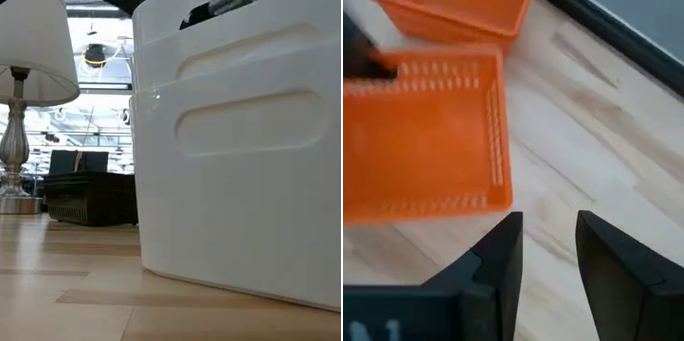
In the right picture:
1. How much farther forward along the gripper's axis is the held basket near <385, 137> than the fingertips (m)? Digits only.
0.207
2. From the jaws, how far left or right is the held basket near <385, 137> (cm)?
left 15.0
